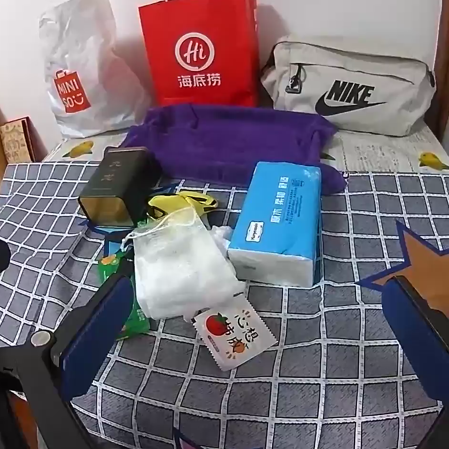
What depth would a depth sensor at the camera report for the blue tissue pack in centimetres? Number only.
30.7
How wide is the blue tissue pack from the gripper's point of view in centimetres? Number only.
9.0
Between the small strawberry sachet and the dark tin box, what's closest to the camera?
small strawberry sachet
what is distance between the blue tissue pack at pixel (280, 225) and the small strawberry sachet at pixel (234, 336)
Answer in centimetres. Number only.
12.4
